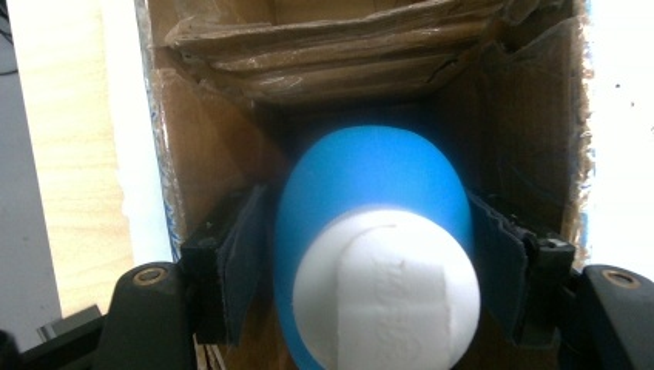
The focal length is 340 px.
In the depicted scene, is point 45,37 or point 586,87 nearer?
point 586,87

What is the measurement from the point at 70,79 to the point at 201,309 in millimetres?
294

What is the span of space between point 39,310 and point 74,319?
3.285 ft

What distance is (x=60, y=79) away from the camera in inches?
10.70

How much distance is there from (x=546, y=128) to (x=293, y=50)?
0.246 feet

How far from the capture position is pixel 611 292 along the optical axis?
5.9 centimetres

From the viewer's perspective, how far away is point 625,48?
0.233m

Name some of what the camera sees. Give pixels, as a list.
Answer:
- blue bottle [370, 191]

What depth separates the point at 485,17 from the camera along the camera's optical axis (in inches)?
3.77

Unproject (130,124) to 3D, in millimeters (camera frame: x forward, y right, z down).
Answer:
(260, -154, -48)

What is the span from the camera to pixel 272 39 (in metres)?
0.092

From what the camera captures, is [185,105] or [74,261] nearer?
[185,105]

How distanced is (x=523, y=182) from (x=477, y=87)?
0.039m

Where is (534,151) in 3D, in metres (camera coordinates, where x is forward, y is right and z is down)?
(0.093, 0.058, -0.009)

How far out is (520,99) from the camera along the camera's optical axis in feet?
0.318

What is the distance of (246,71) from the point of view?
121 millimetres

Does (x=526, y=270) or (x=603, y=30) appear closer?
(x=526, y=270)

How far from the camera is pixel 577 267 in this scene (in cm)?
7.0
